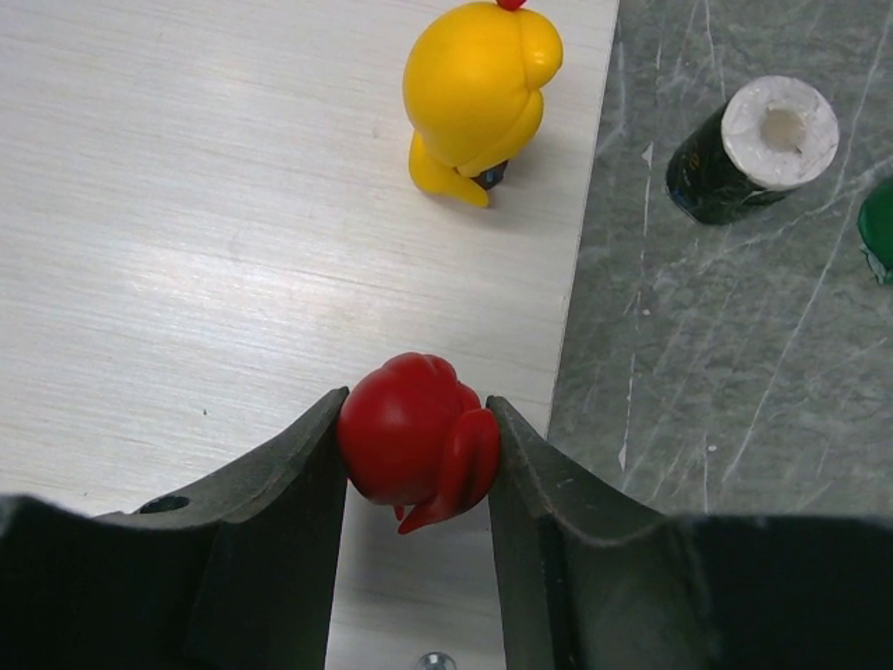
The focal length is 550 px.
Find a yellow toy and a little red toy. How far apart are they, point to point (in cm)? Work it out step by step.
Yellow toy: pixel (482, 62), depth: about 12.2 cm
Little red toy: pixel (416, 436), depth: about 11.0 cm
Offset across the image: about 8.3 cm
Depth offset = 12.2 - 11.0 = 1.2 cm
Distance = sqrt(offset across the image^2 + depth offset^2) = sqrt(8.3^2 + 1.2^2) = 8.4 cm
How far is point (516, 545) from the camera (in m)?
0.07
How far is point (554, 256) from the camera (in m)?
0.17
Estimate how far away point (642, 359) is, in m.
0.52
